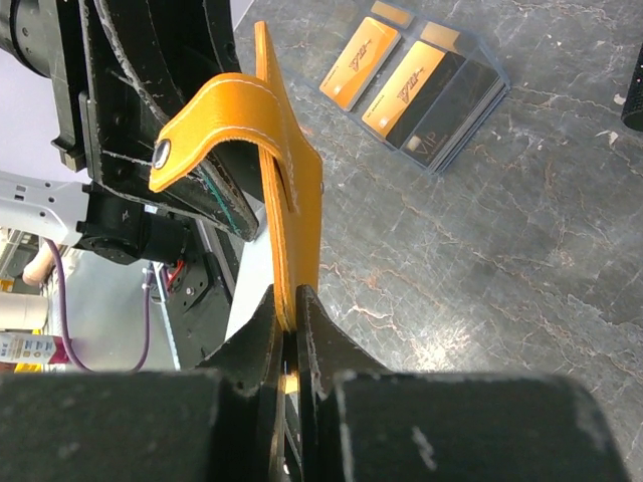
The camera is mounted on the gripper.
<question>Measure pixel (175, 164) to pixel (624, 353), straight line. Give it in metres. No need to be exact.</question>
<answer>0.27 m.</answer>
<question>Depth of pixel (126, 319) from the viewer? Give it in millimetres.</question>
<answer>667 mm.</answer>
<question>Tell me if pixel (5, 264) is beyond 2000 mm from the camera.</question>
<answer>No.</answer>
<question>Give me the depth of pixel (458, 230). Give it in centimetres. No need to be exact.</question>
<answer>34 cm.</answer>
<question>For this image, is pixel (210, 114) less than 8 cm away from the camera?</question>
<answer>No.</answer>
